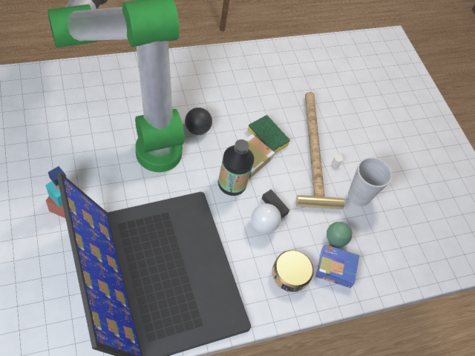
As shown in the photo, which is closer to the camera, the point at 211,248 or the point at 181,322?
the point at 181,322

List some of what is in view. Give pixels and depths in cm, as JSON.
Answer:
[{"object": "laptop", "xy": [152, 274], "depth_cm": 112.4}, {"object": "cup", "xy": [372, 176], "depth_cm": 128.2}]

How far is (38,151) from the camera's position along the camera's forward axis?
4.117 feet

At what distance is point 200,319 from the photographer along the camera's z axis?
1.09m

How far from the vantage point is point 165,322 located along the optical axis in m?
1.07

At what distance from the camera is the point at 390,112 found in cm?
147.1

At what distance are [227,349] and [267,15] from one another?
2.08 metres

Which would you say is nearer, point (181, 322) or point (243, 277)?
point (181, 322)

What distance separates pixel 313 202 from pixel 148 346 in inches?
19.11

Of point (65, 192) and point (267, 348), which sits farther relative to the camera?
point (267, 348)

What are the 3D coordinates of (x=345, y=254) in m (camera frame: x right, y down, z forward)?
(0.236, 0.166, 1.192)

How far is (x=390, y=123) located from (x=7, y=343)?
1043 mm

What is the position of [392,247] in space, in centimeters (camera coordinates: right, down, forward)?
(35.5, 15.9, 125.0)

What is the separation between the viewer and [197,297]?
1111 mm

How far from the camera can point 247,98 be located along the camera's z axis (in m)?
1.43

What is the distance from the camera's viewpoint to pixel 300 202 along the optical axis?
1254mm

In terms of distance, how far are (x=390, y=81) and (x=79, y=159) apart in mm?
873

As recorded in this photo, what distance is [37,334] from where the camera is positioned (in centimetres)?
104.1
